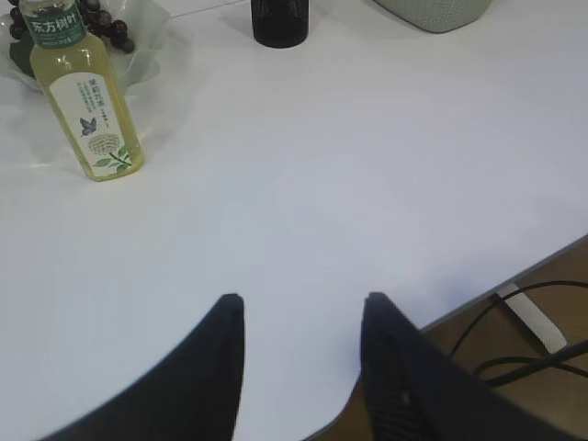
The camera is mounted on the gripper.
Q: Please estimate the fingertips' distance from the bottle located at x=70, y=62. Give it in cm.
A: 34.6 cm
